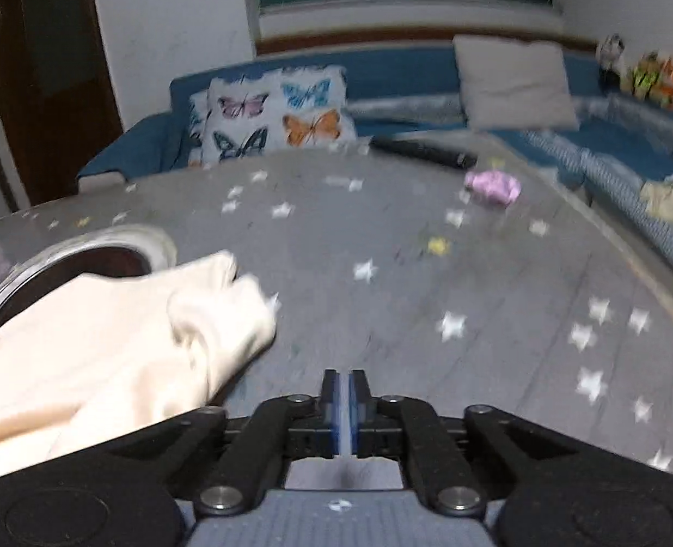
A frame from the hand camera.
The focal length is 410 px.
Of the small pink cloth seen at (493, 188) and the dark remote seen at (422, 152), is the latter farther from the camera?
Yep
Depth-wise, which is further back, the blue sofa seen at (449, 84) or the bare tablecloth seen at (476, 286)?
The blue sofa
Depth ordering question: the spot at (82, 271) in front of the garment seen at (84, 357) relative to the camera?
Nope
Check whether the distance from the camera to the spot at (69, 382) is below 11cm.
Nope
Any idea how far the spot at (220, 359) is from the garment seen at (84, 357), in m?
0.152m
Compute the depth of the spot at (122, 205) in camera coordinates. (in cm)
57.3cm
